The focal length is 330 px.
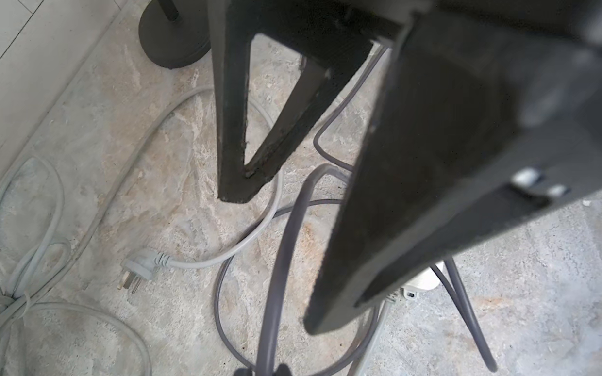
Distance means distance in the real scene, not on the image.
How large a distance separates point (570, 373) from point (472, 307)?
0.088 meters

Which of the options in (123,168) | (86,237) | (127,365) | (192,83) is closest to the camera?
(127,365)

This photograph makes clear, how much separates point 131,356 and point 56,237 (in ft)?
0.546

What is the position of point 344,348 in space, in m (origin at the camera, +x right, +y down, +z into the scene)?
(0.040, 0.147, 0.322)

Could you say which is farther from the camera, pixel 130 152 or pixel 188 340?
pixel 130 152

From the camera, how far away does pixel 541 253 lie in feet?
1.115

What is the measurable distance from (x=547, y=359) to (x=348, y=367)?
17.5 cm

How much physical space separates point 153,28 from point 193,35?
6.0 centimetres

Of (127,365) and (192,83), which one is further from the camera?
(192,83)

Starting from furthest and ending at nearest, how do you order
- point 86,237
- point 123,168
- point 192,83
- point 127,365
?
point 192,83
point 123,168
point 86,237
point 127,365

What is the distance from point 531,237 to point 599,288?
0.214 ft

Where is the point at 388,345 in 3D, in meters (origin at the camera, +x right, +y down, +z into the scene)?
(0.081, 0.142, 0.322)

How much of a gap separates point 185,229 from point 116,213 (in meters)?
0.092

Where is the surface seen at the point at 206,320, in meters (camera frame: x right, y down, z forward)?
(-0.101, 0.132, 0.332)

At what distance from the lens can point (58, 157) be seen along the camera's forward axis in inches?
15.34

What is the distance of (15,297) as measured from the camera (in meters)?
0.344

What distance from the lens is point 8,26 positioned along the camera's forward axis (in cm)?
35.7

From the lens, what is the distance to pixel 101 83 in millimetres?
417

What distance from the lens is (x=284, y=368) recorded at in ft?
0.296

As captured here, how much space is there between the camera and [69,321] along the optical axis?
1.103ft

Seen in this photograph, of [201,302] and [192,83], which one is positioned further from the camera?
[192,83]

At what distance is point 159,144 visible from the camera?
0.387 m

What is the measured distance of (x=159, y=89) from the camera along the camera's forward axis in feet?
1.337
